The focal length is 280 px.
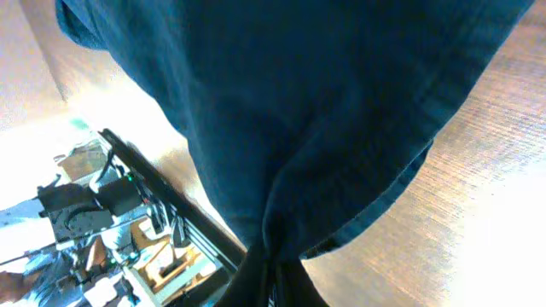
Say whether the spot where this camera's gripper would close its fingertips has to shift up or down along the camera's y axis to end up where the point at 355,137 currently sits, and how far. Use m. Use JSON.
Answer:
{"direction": "up", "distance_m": 0.042}

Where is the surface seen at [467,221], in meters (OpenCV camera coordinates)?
(0.109, 0.038, 0.151)

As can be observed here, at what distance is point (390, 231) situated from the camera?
0.630ft

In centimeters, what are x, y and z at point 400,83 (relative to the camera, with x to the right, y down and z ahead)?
(6.3, -3.3, 13.3)

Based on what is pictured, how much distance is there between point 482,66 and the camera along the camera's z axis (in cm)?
11.7

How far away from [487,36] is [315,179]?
95 mm

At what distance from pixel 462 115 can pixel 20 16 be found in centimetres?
99.2

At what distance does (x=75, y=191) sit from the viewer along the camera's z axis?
450mm

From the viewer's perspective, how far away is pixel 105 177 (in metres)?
0.545

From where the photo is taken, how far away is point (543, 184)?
12.2 centimetres

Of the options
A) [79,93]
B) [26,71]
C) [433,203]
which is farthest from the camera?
[26,71]

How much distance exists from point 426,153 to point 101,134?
651 millimetres

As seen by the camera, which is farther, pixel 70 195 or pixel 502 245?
pixel 70 195

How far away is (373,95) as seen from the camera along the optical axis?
0.453ft

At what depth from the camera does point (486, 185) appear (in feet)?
0.451

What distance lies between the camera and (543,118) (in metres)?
0.113

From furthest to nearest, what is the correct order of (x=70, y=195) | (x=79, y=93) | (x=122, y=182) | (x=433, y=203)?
(x=79, y=93)
(x=122, y=182)
(x=70, y=195)
(x=433, y=203)

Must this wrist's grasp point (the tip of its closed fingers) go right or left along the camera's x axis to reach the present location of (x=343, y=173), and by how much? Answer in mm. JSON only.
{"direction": "right", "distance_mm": 37}

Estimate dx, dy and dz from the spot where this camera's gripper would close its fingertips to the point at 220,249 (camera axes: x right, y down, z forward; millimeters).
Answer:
(-70, 101, 293)

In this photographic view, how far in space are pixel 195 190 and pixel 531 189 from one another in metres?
0.365

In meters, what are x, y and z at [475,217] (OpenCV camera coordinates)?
(0.110, 0.035, 0.148)

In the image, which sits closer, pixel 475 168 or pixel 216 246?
pixel 475 168

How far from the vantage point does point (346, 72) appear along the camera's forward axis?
5.58 inches

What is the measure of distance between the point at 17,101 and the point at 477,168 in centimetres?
103.4

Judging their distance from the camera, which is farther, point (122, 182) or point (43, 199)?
point (122, 182)

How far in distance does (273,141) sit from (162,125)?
0.917ft

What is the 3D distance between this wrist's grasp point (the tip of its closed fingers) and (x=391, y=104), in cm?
9.3
